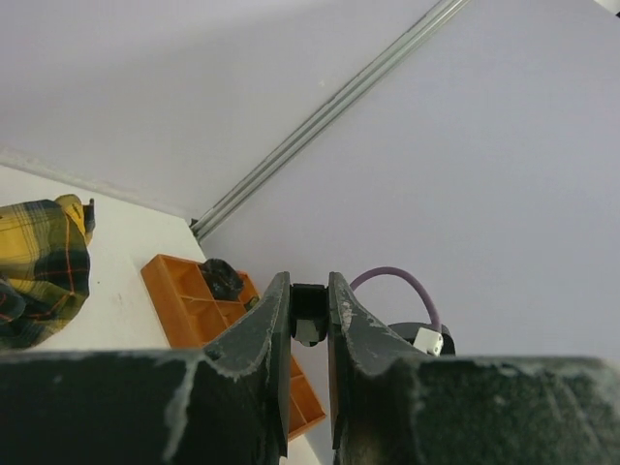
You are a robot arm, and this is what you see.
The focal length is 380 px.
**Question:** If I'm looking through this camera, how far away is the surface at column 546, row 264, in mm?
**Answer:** About 660 millimetres.

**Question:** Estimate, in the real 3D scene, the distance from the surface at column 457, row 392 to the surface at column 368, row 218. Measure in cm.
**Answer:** approx 76.6 centimetres

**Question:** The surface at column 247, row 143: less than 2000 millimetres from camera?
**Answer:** Yes.

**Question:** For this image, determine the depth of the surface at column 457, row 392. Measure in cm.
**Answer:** Somewhere near 3.2 centimetres.

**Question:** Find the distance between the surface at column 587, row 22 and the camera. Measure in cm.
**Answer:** It's roughly 71.4 centimetres from the lens.

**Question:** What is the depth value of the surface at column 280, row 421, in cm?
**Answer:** Close to 8.1 centimetres.

